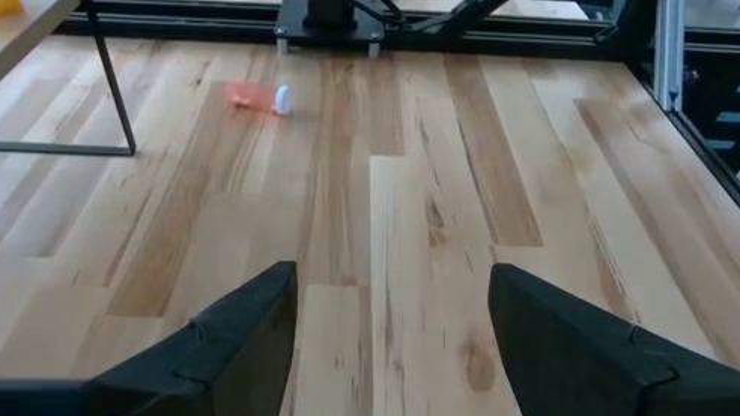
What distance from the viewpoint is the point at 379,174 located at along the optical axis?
419 millimetres

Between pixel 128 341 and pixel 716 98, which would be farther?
pixel 716 98

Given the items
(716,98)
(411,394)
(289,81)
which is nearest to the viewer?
(411,394)

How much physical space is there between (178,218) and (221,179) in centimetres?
5.3

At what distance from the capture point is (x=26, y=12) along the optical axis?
28.1 centimetres

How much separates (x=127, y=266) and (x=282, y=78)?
0.887 feet

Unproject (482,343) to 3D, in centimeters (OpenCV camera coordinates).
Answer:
(7.0, 8.5, 31.0)

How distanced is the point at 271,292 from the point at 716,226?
17.04 inches

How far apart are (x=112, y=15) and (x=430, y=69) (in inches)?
15.19

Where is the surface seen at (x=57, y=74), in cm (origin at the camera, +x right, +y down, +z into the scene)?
(-33.0, -14.1, 50.0)

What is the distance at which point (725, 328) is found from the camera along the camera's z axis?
12.98 inches

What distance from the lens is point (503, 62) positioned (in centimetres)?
57.9

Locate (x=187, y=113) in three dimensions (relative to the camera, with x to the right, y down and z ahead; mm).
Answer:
(-178, -92, 467)

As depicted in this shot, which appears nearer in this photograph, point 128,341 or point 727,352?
point 128,341

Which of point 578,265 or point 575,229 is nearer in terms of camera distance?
point 578,265

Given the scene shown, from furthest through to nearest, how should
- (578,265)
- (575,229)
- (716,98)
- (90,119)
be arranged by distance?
(716,98) → (90,119) → (575,229) → (578,265)

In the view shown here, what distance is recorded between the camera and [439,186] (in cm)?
41.2

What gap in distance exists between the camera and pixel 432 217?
0.39m

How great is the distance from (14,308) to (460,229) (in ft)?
1.02

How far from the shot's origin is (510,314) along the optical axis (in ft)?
0.31

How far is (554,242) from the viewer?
375 millimetres

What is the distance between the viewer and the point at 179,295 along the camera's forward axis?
319 millimetres

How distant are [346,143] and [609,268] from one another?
23.9 cm
